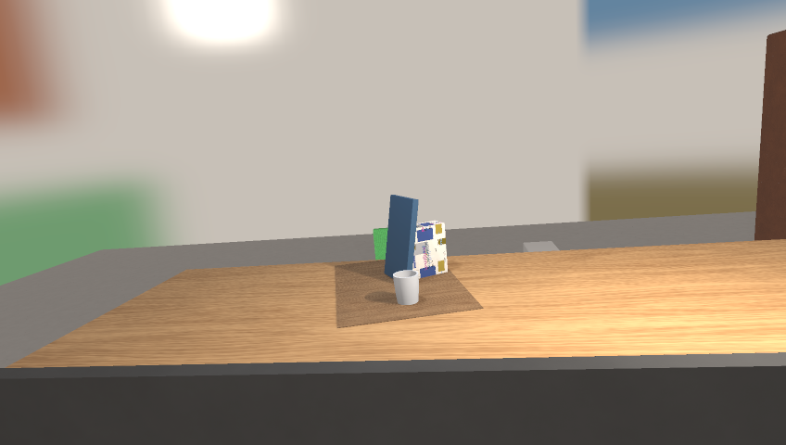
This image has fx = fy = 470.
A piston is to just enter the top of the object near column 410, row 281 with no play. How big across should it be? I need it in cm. About 4.4 cm.
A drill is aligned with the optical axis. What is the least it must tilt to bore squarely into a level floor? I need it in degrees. About 79 degrees.
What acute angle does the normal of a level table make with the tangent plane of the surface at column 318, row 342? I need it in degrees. About 90 degrees.
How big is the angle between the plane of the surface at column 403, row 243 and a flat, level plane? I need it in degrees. About 80 degrees.
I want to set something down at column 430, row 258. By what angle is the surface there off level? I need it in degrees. About 90 degrees.
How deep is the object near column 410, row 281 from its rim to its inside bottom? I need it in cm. About 4.9 cm.
